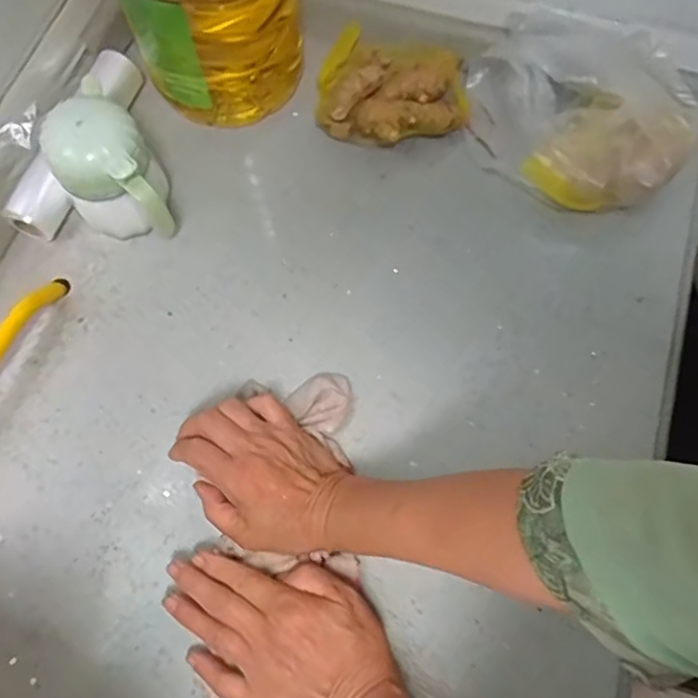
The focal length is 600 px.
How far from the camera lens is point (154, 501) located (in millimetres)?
494

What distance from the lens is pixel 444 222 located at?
22.94 inches

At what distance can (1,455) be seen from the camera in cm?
50.9

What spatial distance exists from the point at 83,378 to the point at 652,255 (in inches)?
20.64

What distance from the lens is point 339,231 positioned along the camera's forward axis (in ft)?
1.93

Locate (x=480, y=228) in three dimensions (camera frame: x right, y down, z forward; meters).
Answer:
(0.126, -0.116, 0.577)

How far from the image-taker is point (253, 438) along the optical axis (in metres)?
0.45

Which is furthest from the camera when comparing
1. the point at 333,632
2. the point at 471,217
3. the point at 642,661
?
the point at 471,217

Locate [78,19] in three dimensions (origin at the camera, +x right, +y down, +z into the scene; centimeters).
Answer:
(-26.3, -32.0, 58.7)

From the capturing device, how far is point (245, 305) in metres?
0.56

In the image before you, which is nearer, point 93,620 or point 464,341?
point 93,620

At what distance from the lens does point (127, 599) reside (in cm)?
46.8

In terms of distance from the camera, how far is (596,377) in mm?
522

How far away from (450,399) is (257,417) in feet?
0.55

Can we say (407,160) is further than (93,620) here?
Yes

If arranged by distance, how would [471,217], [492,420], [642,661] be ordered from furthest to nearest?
[471,217] → [492,420] → [642,661]

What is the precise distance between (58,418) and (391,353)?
0.966 ft

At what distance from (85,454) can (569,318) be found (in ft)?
1.44

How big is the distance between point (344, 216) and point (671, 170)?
0.972 feet

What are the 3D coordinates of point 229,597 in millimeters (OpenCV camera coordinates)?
(-86, 179, 436)

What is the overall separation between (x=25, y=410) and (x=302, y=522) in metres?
0.27

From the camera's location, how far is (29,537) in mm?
486

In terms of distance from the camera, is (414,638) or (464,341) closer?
(414,638)
